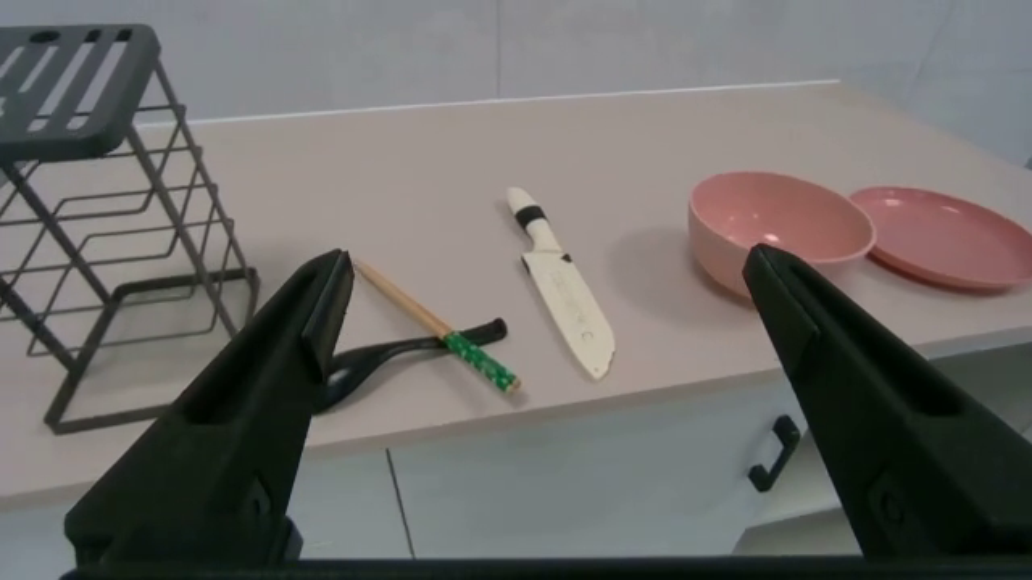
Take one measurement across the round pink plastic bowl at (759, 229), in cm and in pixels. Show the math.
Real span ≈ 15.1 cm
Edges: (690, 243), (861, 211)
Span in the image = √((861 − 690)² + (243 − 211)²) = 174 px
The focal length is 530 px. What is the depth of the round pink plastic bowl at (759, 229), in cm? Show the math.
Depth = focal length × real span / span in the image = 530 × 15.1 / 174 = 46.0 cm
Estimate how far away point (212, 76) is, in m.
0.752
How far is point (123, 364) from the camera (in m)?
0.410
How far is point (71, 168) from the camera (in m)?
0.657
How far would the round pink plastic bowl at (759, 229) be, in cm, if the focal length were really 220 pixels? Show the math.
Depth = focal length × real span / span in the image = 220 × 15.1 / 174 = 19.1 cm
